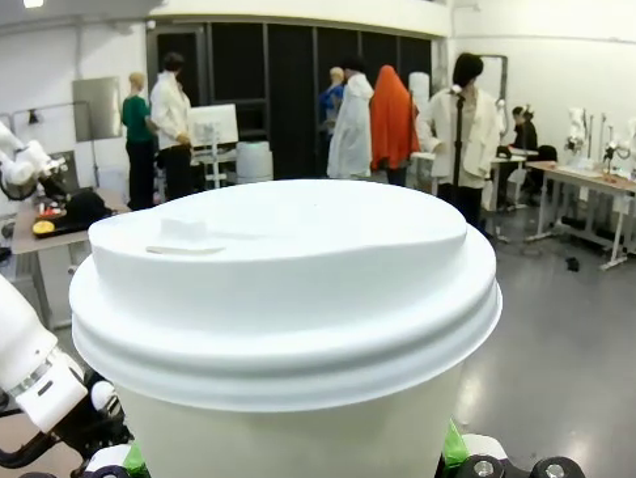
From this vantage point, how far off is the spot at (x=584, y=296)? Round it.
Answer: Maybe 345 centimetres.
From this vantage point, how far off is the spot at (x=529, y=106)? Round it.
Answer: Maybe 589 centimetres.
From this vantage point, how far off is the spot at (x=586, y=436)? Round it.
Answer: Maybe 192 centimetres.
